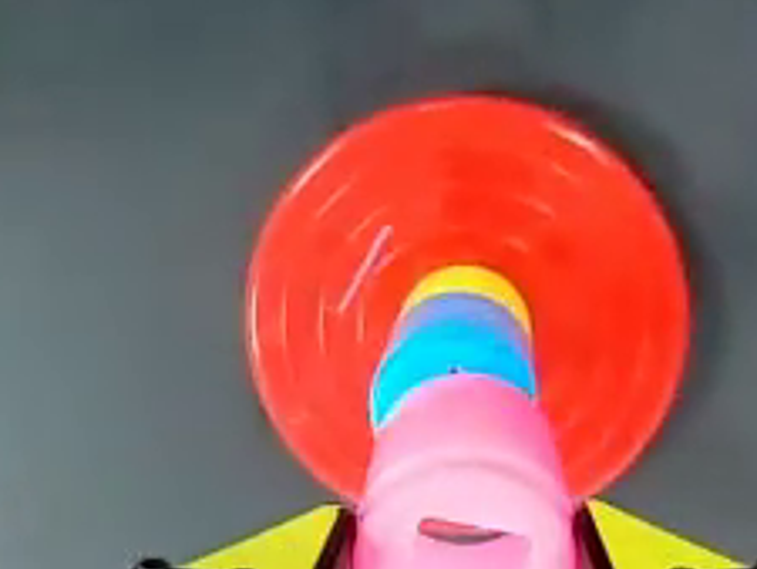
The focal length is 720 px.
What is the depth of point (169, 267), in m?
0.28
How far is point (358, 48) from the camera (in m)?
0.27
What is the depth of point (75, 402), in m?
0.29
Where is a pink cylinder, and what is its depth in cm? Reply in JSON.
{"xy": [465, 516], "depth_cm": 11.5}
